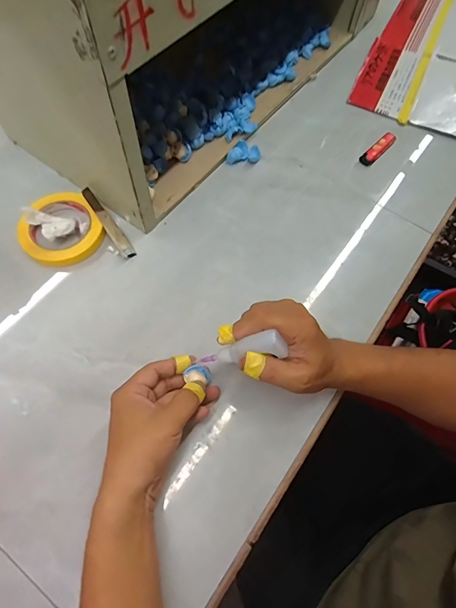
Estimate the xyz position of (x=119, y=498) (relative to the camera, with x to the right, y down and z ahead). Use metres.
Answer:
(-0.089, 0.160, 0.300)

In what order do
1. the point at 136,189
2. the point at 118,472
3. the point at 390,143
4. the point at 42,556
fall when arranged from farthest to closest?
the point at 390,143
the point at 136,189
the point at 42,556
the point at 118,472

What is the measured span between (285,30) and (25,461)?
0.79 meters

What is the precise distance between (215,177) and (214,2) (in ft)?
0.70

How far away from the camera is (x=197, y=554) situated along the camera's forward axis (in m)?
0.35

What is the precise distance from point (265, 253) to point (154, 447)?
0.28m

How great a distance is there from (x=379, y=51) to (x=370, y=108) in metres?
0.14

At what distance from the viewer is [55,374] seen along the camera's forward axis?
419 millimetres

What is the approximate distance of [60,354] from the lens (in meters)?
0.43

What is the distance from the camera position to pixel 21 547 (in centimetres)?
34.7

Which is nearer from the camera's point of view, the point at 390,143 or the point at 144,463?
the point at 144,463

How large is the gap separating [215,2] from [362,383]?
40.8cm

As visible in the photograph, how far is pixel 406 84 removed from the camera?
0.63 m

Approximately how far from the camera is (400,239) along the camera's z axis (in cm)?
51.0

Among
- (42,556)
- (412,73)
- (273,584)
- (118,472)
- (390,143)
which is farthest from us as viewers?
(412,73)

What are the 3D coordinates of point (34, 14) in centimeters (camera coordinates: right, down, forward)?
(-15.6, -23.3, 29.4)

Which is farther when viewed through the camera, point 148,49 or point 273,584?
point 273,584

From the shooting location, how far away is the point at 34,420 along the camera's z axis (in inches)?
15.54

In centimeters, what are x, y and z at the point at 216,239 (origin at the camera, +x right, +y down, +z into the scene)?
(-1.6, -8.9, 50.4)

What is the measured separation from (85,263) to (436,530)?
497mm

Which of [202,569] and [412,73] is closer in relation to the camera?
[202,569]

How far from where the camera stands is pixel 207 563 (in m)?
0.35

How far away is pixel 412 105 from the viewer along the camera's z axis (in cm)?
60.6
